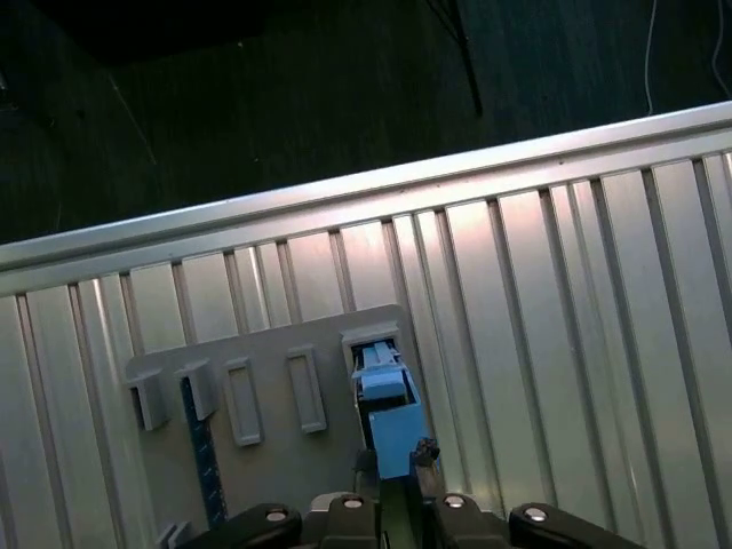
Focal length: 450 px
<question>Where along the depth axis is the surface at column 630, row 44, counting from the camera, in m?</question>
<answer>approximately 1.196 m</answer>
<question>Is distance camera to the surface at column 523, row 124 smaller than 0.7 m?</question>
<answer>no</answer>
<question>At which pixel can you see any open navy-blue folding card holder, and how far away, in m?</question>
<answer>I can't find the open navy-blue folding card holder in this picture.</answer>
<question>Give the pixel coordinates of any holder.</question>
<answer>column 264, row 459</answer>
